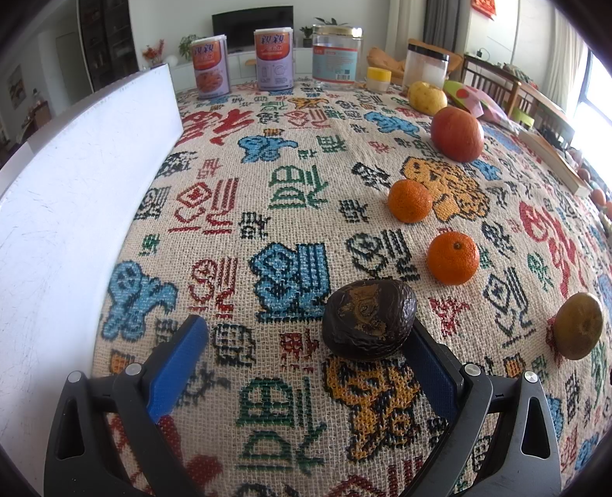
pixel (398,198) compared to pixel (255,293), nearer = pixel (255,293)
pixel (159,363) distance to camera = 2.7 inches
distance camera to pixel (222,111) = 11.5 inches
